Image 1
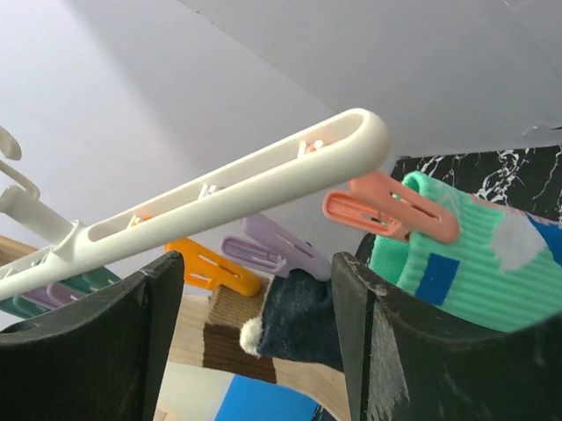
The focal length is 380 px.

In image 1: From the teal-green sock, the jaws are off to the left as seen in the photo.
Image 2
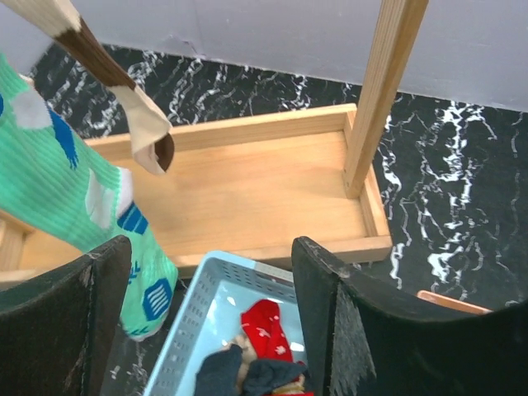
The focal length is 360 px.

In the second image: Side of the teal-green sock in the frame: left.
